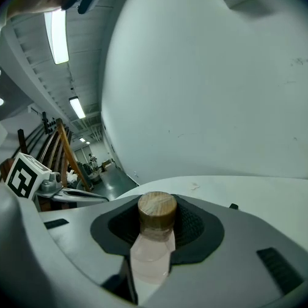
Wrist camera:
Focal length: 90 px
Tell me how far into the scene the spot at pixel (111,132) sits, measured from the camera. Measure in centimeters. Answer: Roughly 221.0 cm.
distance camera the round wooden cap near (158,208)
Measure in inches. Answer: Roughly 3.0 in.
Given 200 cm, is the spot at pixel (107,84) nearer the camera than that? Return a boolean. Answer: True
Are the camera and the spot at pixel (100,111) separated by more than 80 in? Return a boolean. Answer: True
